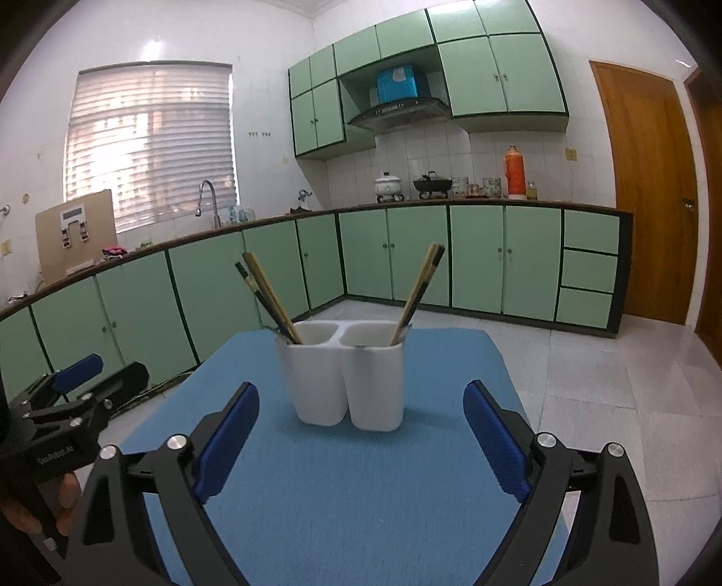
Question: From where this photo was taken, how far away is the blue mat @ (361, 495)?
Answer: 0.231 m.

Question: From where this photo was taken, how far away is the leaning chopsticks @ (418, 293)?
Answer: 0.286 m.

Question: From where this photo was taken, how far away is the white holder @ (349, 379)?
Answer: 0.296 m.

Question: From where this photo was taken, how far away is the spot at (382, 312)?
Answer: 2.050 m.

